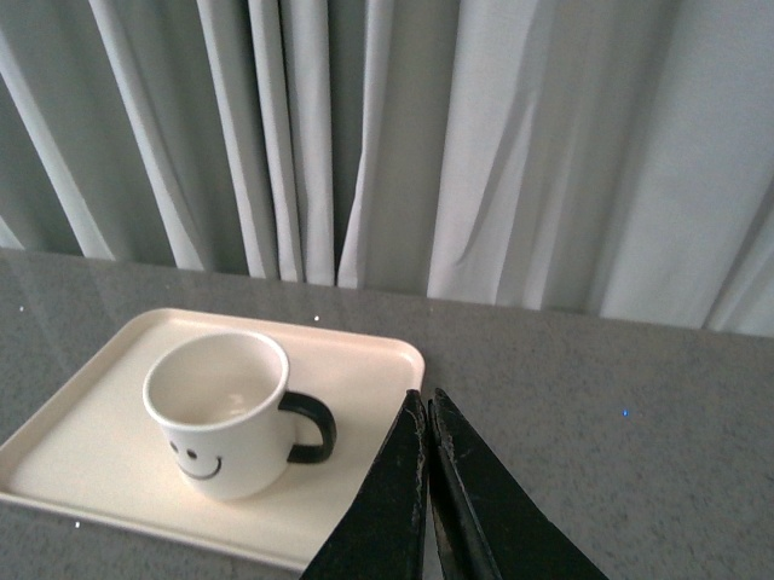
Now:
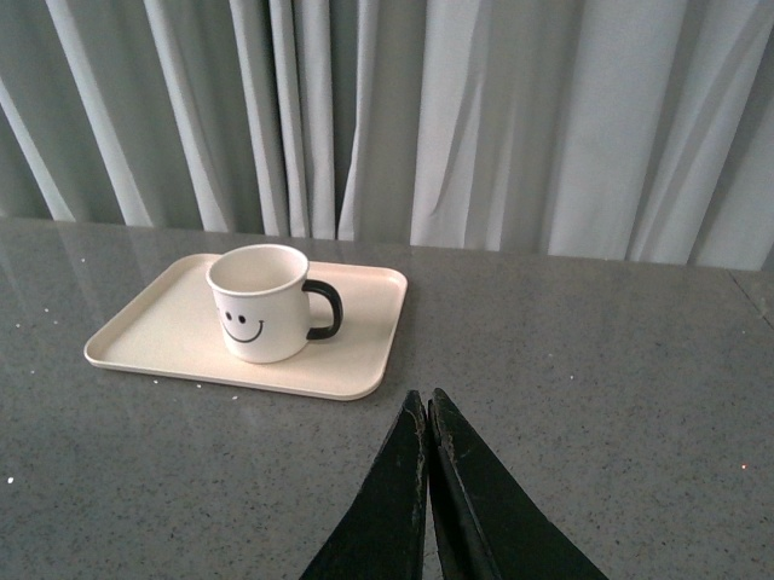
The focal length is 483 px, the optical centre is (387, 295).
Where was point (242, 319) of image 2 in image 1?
[192, 455]
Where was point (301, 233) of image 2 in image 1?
[293, 277]
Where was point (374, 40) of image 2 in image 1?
[388, 41]
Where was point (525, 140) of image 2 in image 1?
[584, 177]
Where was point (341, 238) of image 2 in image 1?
[342, 285]
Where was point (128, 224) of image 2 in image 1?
[86, 255]
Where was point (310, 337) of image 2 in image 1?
[291, 460]
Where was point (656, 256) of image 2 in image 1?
[744, 327]
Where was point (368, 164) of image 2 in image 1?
[376, 198]
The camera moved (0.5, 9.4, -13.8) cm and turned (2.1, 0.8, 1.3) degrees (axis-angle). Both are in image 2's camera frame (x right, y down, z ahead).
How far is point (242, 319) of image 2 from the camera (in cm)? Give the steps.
In image 1: (192, 455)
Lens distortion: small
Corrected for the turn = (192, 455) rotated by (-2.1, -0.8, -1.3) degrees = (185, 480)
Disparity in y = 480 - 319 = 161 px
Pixels from centre = 480 - 295 = 185 px
Depth = (focal length * move down - pixels from centre * move ahead) / disparity = (483 * 9.4 - 185 * (-13.8)) / 161 = (4540.2 - (-2553)) / 161 = 7093.2 / 161 = 44.1 cm
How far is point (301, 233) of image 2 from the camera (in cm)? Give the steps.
In image 1: (293, 277)
Lens distortion: small
Corrected for the turn = (293, 277) rotated by (-2.1, -0.8, -1.3) degrees = (286, 297)
Disparity in y = 297 - 233 = 64 px
Pixels from centre = 297 - 295 = 2 px
Depth = (focal length * move down - pixels from centre * move ahead) / disparity = (483 * 9.4 - 2 * (-13.8)) / 64 = (4540.2 - (-27.6)) / 64 = 4567.8 / 64 = 71.4 cm
